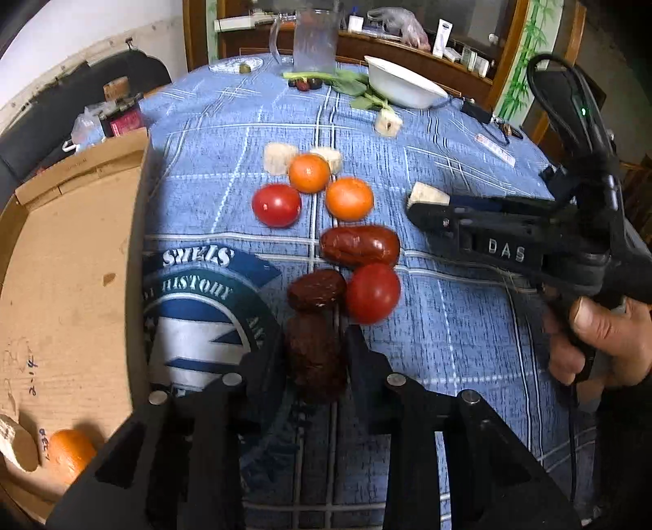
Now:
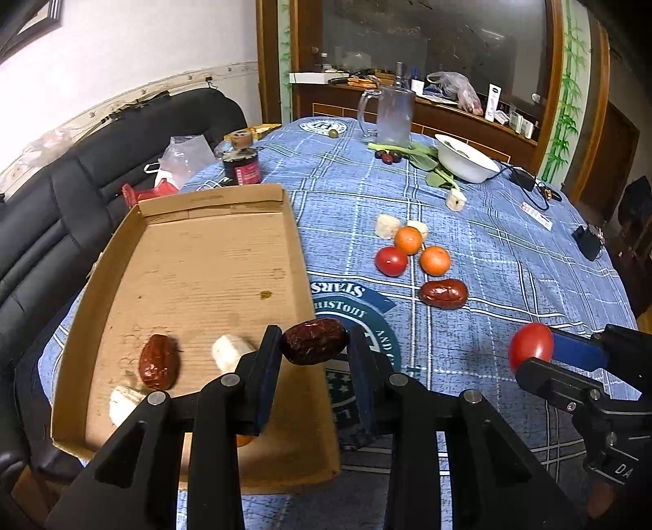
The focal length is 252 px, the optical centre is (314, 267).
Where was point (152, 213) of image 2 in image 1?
[30, 198]
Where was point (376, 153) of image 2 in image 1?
[290, 81]
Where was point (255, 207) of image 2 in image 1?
[121, 164]
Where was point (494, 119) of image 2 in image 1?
[443, 55]
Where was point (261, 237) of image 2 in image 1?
[120, 200]
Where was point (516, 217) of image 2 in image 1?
[471, 147]
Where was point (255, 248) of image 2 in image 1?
[110, 216]
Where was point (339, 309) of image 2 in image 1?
[194, 288]
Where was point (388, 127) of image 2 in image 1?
[307, 54]
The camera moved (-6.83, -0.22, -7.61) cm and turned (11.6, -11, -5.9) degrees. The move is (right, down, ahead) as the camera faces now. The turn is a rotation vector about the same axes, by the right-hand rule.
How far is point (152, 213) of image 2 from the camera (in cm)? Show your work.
Same point in image 1: (30, 198)
Lens distortion: too large to triangulate
Depth: about 28.0 cm
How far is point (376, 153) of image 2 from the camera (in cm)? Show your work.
Same point in image 1: (290, 81)
Lens distortion: too large to triangulate
Depth: about 45.9 cm
